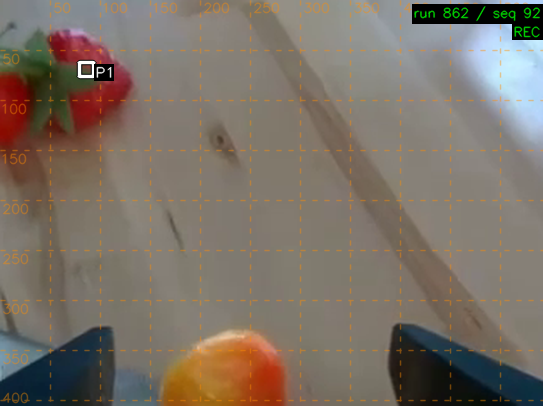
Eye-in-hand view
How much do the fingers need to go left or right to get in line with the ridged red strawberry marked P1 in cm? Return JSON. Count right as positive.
{"right_cm": -5.0}
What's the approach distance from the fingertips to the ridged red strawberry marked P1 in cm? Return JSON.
{"result_cm": 8.3}
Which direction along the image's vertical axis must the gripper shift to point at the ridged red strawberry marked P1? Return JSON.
{"result": "up"}
